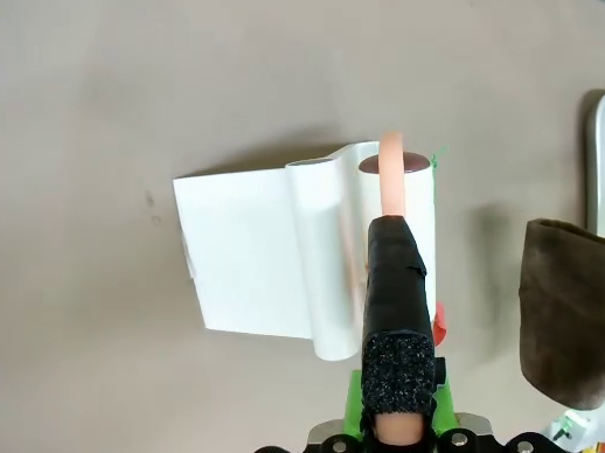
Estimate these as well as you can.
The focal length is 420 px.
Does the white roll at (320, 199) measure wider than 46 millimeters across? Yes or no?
no

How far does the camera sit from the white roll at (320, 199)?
Around 20 centimeters.

